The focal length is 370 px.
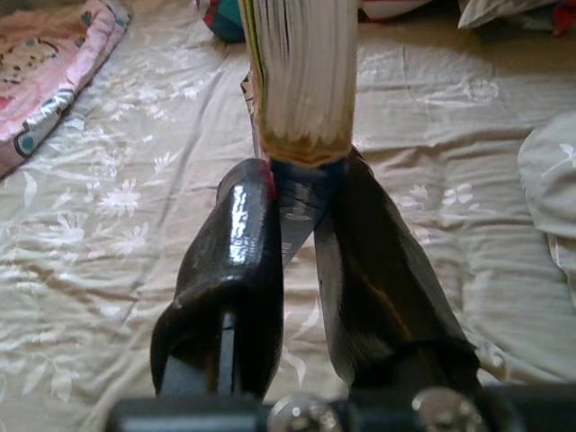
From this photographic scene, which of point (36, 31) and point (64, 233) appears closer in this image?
point (64, 233)

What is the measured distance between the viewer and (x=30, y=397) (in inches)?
16.05

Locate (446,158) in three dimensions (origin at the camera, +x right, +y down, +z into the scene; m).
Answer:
(0.252, -0.085, 0.553)

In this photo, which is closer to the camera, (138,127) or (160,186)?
(160,186)

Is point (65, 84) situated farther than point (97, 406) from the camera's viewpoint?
Yes

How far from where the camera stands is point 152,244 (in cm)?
52.8

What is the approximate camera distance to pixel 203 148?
25.73 inches

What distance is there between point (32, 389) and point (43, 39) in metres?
0.990

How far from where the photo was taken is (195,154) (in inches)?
25.51

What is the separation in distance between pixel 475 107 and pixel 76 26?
1.071 metres

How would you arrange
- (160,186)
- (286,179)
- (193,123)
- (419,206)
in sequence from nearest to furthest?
(286,179) < (419,206) < (160,186) < (193,123)

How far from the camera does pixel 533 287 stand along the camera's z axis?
0.402m

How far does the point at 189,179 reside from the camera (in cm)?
60.7

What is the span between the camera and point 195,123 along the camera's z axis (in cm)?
70.7

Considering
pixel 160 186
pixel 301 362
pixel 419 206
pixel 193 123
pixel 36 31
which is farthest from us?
pixel 36 31

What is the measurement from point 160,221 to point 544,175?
524 mm

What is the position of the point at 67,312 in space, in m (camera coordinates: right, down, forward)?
(-0.286, 0.131, 0.473)

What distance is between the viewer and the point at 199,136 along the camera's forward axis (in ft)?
2.225

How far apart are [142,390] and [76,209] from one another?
0.347 meters

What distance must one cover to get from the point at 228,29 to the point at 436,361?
94.4cm

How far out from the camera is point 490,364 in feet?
1.172

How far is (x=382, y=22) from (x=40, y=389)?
3.032ft

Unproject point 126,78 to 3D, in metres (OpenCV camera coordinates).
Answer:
(-0.382, -0.327, 0.868)
